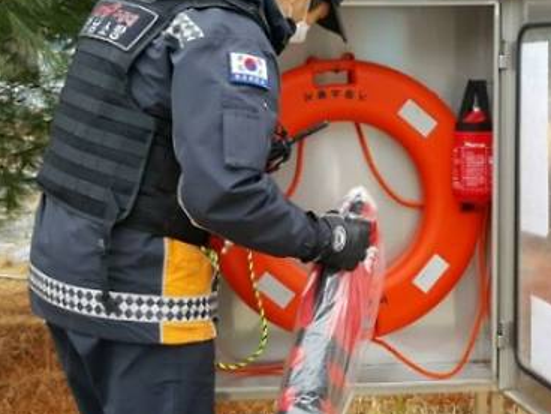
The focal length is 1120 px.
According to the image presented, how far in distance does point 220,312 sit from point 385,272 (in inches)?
16.0

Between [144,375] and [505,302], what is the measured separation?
0.89 meters

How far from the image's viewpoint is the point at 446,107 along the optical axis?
2592 mm

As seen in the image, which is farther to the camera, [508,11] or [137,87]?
[508,11]

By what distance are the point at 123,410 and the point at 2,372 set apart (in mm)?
2722

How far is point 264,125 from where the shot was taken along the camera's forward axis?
1.84 meters

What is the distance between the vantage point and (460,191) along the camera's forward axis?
8.32 feet

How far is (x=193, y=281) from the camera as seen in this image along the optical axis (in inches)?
79.9

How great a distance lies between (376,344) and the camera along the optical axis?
2714mm

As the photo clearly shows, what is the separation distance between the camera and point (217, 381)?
257 centimetres

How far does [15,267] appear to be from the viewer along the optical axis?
281 inches

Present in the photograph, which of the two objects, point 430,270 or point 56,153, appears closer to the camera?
point 56,153

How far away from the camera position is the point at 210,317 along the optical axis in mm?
2072

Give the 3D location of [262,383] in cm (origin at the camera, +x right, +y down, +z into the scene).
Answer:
(-3, 40, 256)

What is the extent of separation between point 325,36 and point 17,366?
2539 millimetres

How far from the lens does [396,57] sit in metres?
2.66

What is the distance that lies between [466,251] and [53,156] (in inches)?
39.9

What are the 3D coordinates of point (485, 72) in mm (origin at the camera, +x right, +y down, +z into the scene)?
(500, -318, 2637)

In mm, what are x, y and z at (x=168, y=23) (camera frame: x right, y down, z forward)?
(-185, -317, 1941)

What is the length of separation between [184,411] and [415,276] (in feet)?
2.60
